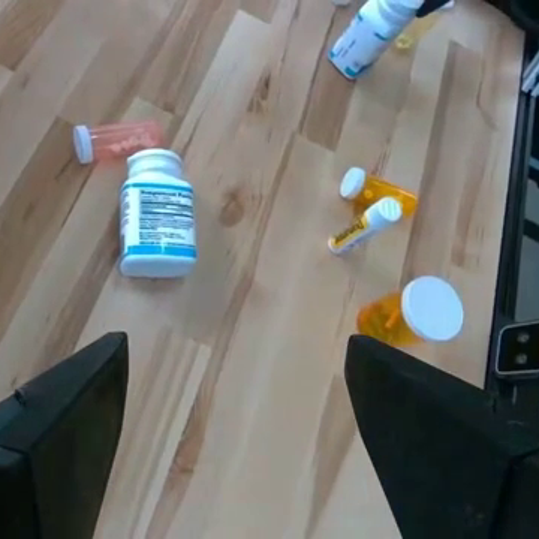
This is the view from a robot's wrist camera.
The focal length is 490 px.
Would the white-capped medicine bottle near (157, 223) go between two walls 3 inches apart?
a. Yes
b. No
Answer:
a
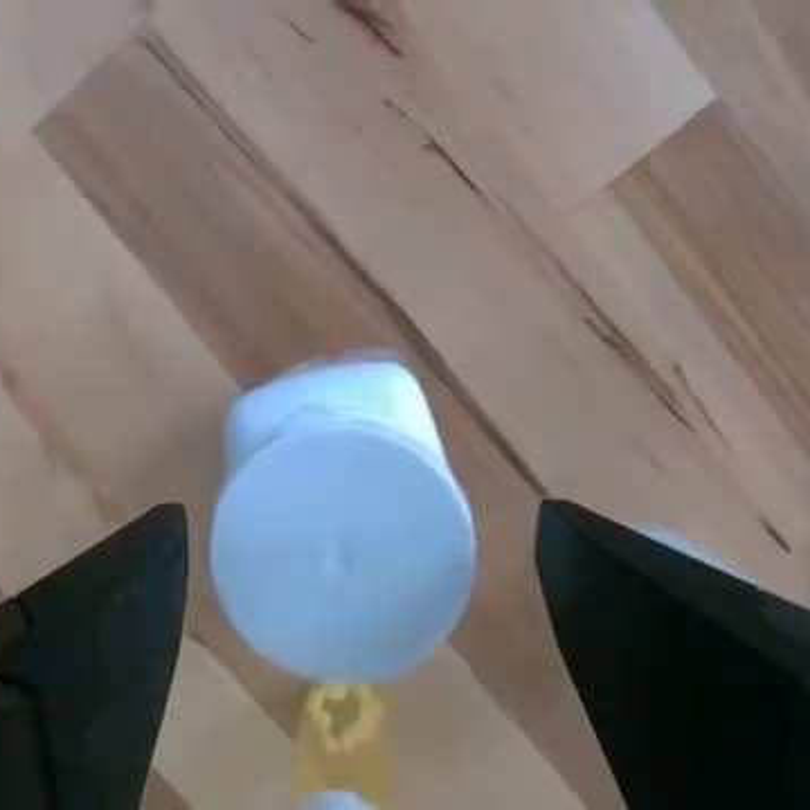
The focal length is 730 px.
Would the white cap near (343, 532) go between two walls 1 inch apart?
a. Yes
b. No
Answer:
b
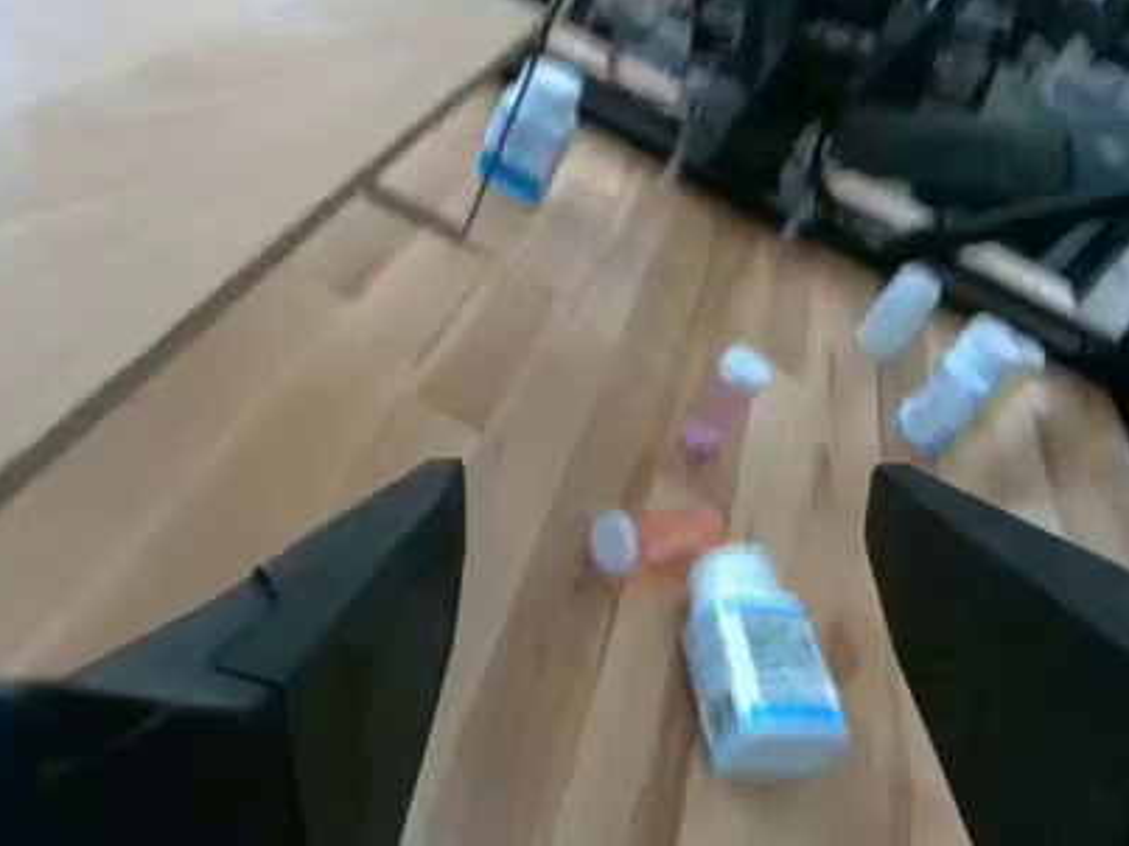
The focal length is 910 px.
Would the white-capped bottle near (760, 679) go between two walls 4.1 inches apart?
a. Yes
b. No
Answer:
a
